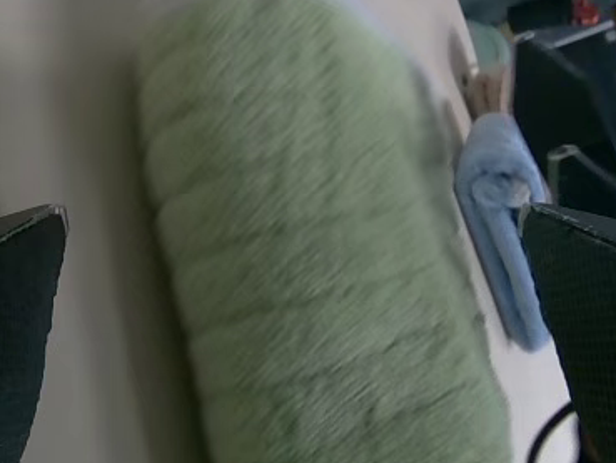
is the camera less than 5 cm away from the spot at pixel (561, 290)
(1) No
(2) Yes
1
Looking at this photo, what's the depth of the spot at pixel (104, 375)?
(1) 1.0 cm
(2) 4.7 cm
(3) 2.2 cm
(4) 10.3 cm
4
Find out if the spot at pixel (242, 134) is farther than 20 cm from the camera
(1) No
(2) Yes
1
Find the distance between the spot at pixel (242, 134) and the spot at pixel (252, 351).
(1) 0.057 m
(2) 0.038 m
2
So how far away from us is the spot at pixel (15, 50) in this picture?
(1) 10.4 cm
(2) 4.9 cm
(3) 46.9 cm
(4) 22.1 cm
1
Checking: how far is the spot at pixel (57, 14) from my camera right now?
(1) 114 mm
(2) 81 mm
1
